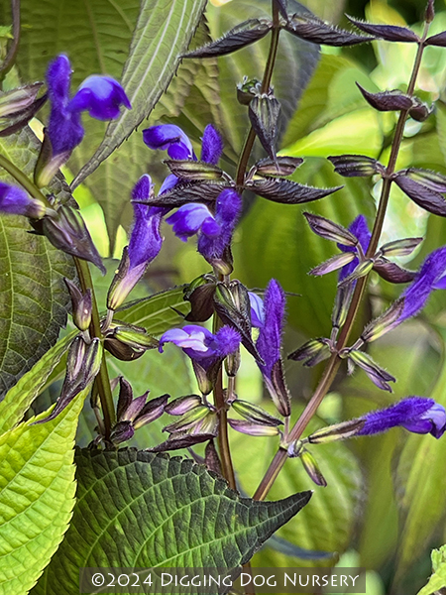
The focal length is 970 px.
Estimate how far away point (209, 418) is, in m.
0.228
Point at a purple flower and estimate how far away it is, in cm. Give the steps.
Pixel: (274, 346)
Edges: (271, 280), (282, 415)
Span in the image = √((282 − 271)² + (415 − 280)²) = 135 px
True span ≈ 3.3 cm
Distance = focal length × true span ÷ span in the image = 970 × 3.3 ÷ 135 = 23.7 cm
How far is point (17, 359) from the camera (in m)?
0.233
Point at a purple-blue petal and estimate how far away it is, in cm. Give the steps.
Pixel: (59, 112)
Edges: (57, 56), (65, 152)
Span in the image = √((65 − 57)² + (152 − 56)²) = 96 px
True span ≈ 1.9 cm
Distance = focal length × true span ÷ span in the image = 970 × 1.9 ÷ 96 = 19.2 cm
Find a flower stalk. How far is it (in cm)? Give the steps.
Pixel: (356, 297)
Edges: (261, 499), (427, 23)
Span in the image = √((427 − 261)² + (499 − 23)²) = 504 px
True span ≈ 12.5 cm
Distance = focal length × true span ÷ span in the image = 970 × 12.5 ÷ 504 = 24.1 cm
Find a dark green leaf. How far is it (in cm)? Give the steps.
Pixel: (158, 512)
Edges: (70, 526), (306, 502)
Span in the image = √((306 − 70)² + (526 − 502)²) = 237 px
True span ≈ 5.3 cm
Distance = focal length × true span ÷ span in the image = 970 × 5.3 ÷ 237 = 21.7 cm
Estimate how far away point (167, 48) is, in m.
0.215
